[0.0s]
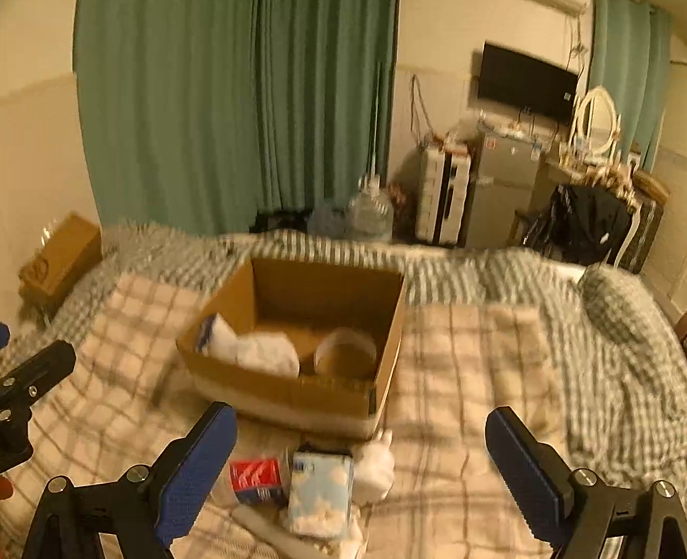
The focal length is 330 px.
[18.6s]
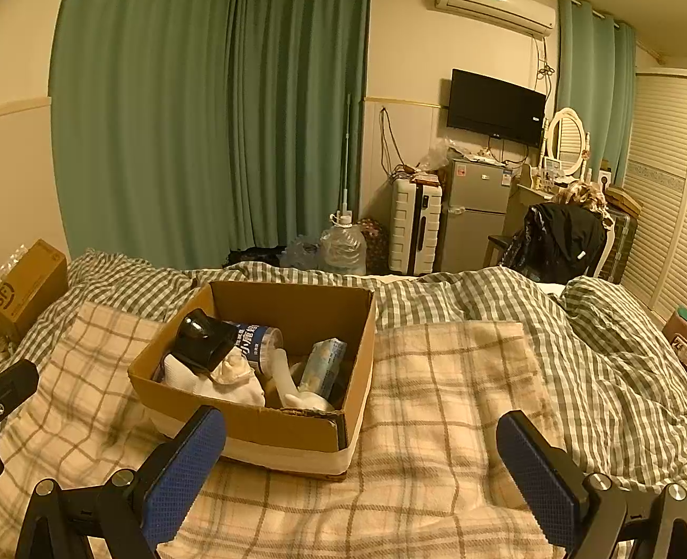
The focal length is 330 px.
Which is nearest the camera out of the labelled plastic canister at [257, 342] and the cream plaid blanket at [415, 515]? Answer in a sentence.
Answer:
Of the labelled plastic canister at [257, 342] and the cream plaid blanket at [415, 515], the shallower in depth is the cream plaid blanket.
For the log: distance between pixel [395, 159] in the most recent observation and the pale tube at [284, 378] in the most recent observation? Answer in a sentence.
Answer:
The estimated distance from the pale tube at [284, 378] in the most recent observation to pixel [395, 159] in the most recent observation is 209.4cm.
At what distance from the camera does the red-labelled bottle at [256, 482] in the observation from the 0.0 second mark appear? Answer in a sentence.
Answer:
The estimated depth of the red-labelled bottle at [256, 482] in the observation from the 0.0 second mark from the camera is 25.6cm.
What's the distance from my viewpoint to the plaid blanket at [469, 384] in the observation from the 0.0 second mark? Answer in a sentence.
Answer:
The camera's distance to the plaid blanket at [469, 384] in the observation from the 0.0 second mark comes out to 36.3cm.
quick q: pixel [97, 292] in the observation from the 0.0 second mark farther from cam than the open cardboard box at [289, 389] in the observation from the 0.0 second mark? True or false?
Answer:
True.
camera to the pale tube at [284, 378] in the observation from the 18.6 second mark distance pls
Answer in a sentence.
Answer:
From where the picture was taken, the pale tube at [284, 378] in the observation from the 18.6 second mark is about 33.4cm away.
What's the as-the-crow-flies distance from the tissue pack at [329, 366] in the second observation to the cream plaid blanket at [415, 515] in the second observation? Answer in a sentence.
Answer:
The 3D distance between the tissue pack at [329, 366] in the second observation and the cream plaid blanket at [415, 515] in the second observation comes to 17.4cm.
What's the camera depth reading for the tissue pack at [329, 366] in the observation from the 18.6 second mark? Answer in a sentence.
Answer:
The distance between the lens and the tissue pack at [329, 366] in the observation from the 18.6 second mark is 32.8cm.
